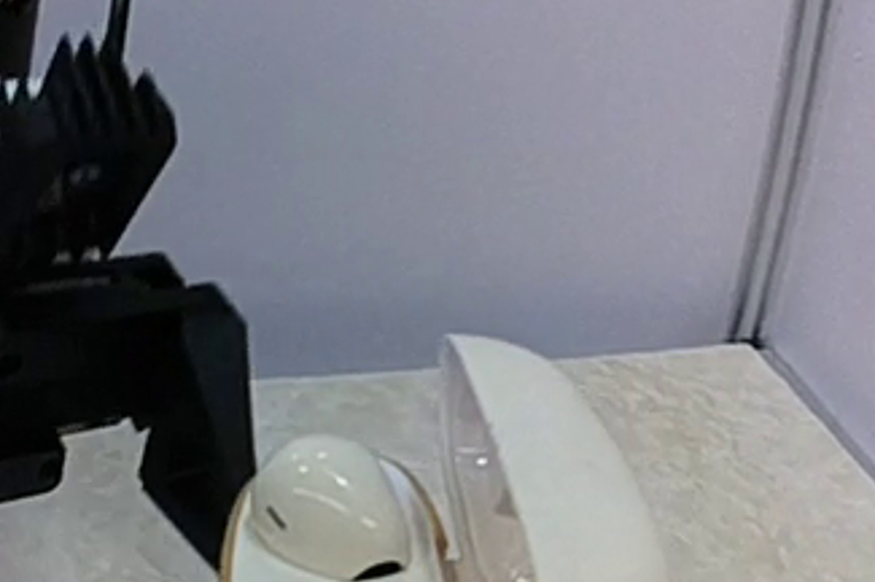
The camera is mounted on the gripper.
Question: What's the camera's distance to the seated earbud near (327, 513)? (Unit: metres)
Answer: 0.085 m

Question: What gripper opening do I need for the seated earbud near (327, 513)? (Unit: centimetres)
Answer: 1.5 cm

